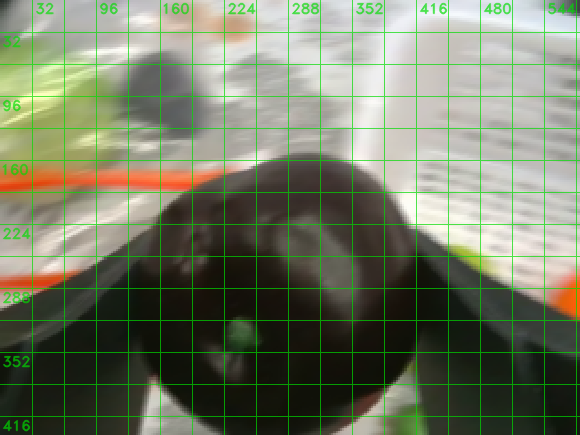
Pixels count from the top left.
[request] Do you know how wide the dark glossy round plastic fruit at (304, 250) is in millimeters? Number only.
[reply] 62
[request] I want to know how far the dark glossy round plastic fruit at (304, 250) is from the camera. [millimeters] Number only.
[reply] 101
